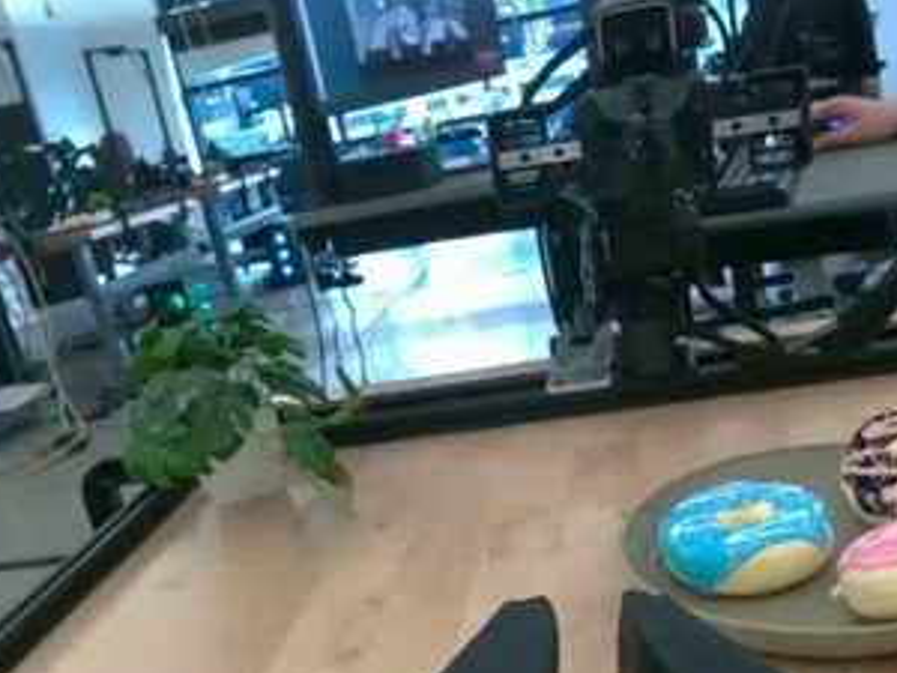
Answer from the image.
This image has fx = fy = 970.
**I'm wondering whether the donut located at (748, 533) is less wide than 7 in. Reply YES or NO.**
YES

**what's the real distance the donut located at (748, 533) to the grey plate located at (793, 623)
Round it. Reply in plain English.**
2 in or so.

